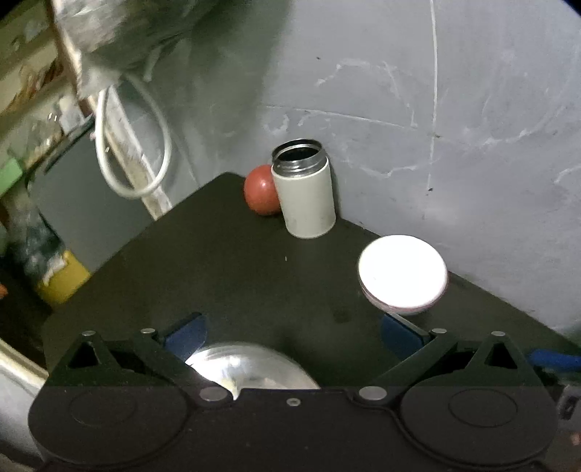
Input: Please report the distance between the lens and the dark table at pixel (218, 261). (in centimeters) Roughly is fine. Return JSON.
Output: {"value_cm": 35}
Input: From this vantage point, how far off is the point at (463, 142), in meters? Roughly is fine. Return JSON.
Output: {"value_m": 0.18}
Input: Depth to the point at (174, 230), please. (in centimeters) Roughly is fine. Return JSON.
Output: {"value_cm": 41}
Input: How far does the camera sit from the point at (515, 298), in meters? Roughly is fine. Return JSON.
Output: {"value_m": 0.22}
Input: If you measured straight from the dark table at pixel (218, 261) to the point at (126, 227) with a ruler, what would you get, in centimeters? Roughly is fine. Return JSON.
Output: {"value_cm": 89}
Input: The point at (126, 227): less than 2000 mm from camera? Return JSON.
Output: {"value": true}
